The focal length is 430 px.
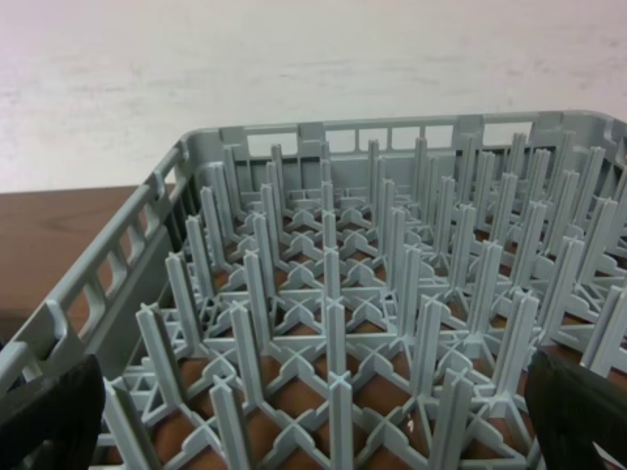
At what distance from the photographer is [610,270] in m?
0.379

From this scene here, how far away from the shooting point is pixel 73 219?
53.7 centimetres

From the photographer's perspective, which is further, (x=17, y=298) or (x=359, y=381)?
(x=17, y=298)

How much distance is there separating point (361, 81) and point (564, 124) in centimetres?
24.5

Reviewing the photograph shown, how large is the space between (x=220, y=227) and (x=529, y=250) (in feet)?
0.900

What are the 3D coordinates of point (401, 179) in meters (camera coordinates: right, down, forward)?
(0.106, -0.067, 0.510)

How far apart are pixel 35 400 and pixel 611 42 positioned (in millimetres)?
681

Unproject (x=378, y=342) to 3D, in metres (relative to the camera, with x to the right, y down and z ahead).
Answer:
(0.048, 0.080, 0.315)

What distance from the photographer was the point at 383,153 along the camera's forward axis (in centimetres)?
50.7

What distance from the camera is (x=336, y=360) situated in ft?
0.852

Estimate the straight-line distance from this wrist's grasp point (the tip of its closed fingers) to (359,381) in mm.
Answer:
205

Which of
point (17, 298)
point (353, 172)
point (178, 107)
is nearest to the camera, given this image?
point (17, 298)

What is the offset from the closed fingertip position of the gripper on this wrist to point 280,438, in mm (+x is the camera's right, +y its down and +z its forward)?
(-18, 82, 149)

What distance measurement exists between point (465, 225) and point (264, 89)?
0.338m

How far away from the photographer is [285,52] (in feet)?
1.748

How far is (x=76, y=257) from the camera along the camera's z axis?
46.0cm

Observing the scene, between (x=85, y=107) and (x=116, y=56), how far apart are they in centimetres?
8.4

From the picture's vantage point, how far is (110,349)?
0.940 ft

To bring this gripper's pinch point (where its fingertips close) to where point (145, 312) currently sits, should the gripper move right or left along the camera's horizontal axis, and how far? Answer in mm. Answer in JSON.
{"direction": "left", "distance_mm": 92}

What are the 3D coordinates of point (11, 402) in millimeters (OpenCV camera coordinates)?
(-51, 28, 70)

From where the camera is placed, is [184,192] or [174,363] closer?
[174,363]

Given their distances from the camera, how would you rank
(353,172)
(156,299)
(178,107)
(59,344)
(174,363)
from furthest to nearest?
(178,107)
(353,172)
(156,299)
(174,363)
(59,344)

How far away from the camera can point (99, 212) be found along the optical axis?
0.551 m

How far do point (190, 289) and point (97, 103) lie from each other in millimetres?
387

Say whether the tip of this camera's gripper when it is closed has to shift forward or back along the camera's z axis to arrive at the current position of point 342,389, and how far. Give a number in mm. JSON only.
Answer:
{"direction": "forward", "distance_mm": 97}

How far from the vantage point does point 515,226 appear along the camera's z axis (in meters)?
0.441

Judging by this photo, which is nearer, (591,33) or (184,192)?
(184,192)
